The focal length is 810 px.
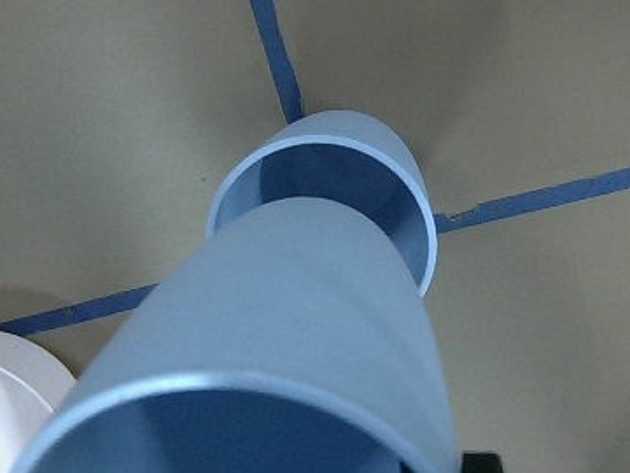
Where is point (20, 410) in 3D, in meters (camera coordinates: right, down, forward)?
(-0.151, 0.090, 0.439)

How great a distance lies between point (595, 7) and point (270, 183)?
0.517ft

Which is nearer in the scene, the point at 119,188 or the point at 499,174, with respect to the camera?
the point at 499,174

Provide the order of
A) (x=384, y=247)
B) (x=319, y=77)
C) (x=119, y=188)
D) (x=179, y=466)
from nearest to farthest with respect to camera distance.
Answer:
(x=179, y=466), (x=384, y=247), (x=319, y=77), (x=119, y=188)

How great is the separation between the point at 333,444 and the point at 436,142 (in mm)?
194

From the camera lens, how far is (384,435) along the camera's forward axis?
0.124 meters

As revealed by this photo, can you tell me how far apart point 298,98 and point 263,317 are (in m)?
0.238

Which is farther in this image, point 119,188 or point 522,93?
point 119,188

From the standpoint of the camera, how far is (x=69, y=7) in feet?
1.198

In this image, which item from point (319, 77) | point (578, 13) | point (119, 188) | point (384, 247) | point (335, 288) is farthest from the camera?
point (119, 188)

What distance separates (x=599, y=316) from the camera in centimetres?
38.2

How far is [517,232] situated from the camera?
0.373 meters

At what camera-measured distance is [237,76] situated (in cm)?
36.5

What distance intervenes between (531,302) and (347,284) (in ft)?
0.789

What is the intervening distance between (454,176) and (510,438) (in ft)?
0.468

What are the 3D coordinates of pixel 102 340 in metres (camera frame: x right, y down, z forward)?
(-0.106, 0.052, 0.420)

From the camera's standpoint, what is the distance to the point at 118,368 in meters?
0.130

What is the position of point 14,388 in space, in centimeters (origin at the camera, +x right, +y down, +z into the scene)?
(-15.2, 7.7, 43.4)

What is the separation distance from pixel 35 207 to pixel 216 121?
99mm

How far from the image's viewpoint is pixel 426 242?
0.956 feet

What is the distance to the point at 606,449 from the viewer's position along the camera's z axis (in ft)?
1.333

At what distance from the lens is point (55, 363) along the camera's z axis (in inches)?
16.35
